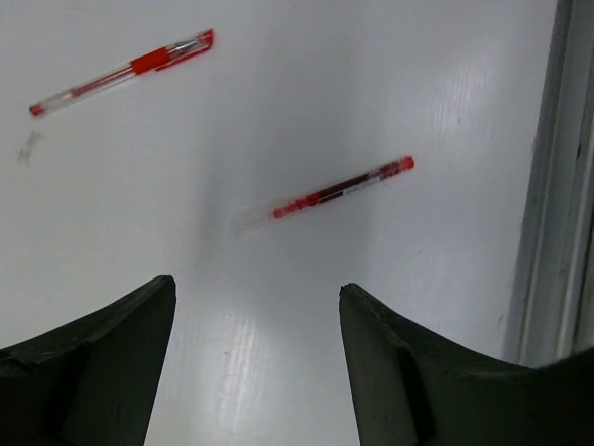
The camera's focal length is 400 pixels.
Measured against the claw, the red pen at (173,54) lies left.
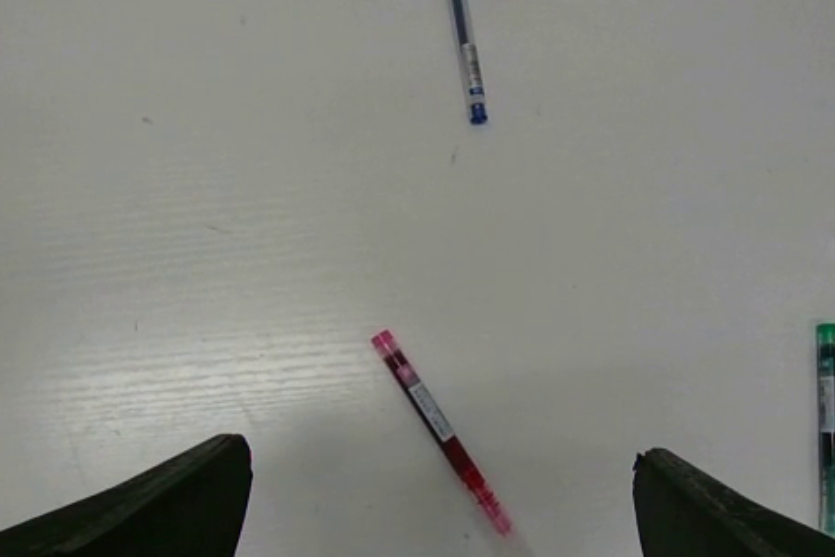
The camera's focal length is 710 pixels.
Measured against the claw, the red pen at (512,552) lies right.
